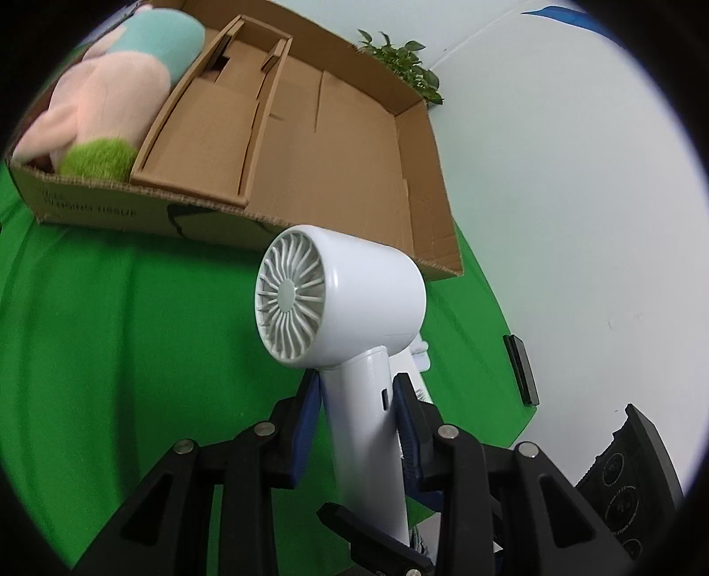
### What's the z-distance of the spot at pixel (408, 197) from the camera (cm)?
The spot at pixel (408, 197) sits about 40.5 centimetres away.

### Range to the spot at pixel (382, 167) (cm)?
36.9 centimetres, roughly.

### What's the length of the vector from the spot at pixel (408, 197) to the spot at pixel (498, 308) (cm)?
Around 39.9 centimetres, point to point.

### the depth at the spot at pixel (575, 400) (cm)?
Depth: 46.8 centimetres.

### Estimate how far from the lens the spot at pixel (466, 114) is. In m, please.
Maybe 0.754 metres.

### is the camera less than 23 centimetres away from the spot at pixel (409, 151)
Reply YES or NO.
NO.

